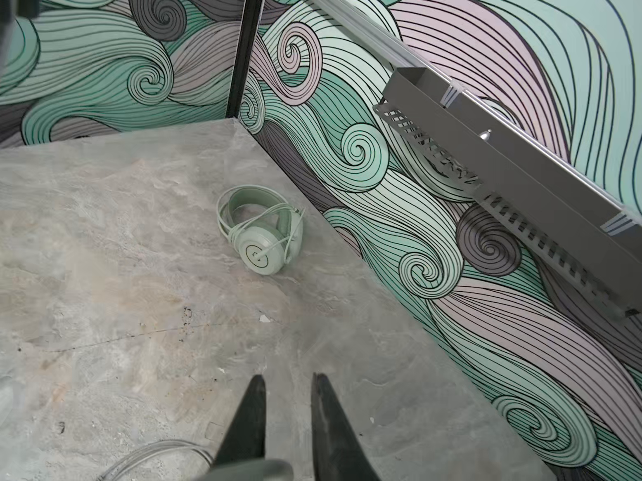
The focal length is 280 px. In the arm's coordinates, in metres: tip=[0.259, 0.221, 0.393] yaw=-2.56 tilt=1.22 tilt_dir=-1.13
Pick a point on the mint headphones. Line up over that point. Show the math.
Mint headphones: pixel (256, 239)
Going straight down, the gripper lands at: (183, 467)
Gap right in the image ≈ 0.055 m
Gap up in the image ≈ 0.311 m
Image right, in the arm's axes = (cos(yaw), sin(yaw)) = (cos(-2.56), sin(-2.56)) = (-0.836, -0.549)
Image up, in the arm's axes = (-sin(yaw), cos(yaw)) = (0.549, -0.836)
Move = gap right * image right + gap up * image up = 0.055 * (-0.836, -0.549) + 0.311 * (0.549, -0.836) = (0.125, -0.290) m
Target = tip + move = (0.259, 0.221) + (0.125, -0.290) = (0.384, -0.069) m
Distance to move = sqrt(0.125^2 + (-0.290)^2) = 0.316 m
Lined up before moving (within 0.02 m)? 0.316 >= 0.02, so no
